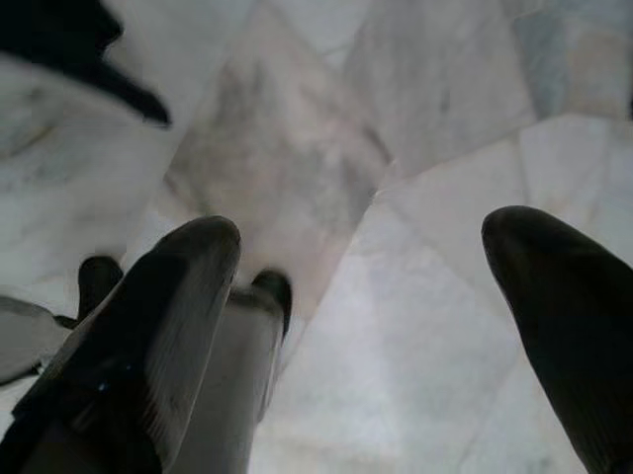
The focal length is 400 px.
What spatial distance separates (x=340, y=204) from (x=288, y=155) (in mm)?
114

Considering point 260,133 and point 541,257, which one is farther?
point 260,133

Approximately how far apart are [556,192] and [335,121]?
0.375 meters

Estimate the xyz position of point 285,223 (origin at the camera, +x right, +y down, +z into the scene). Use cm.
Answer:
(-5.2, -1.3, 63.3)

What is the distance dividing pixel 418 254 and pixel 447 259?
0.153ft

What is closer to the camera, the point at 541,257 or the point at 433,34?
the point at 541,257

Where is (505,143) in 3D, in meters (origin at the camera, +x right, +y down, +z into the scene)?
(0.303, -0.142, 0.649)

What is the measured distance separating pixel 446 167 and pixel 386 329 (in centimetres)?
27.6

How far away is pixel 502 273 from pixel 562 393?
28 mm

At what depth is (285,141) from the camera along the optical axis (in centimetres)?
63.8

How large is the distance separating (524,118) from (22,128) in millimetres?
809

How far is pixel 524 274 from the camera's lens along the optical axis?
0.082 m

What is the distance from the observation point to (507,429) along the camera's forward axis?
641mm

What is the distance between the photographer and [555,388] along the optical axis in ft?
0.245

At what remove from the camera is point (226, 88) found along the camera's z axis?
64.0 centimetres

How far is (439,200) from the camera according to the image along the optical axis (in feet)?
2.105

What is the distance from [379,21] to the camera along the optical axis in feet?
2.137

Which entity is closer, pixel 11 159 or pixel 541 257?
pixel 541 257

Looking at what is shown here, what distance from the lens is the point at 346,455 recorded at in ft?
2.061

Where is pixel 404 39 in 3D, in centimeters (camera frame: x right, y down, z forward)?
(13.9, -31.3, 65.1)

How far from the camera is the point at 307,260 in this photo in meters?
0.632
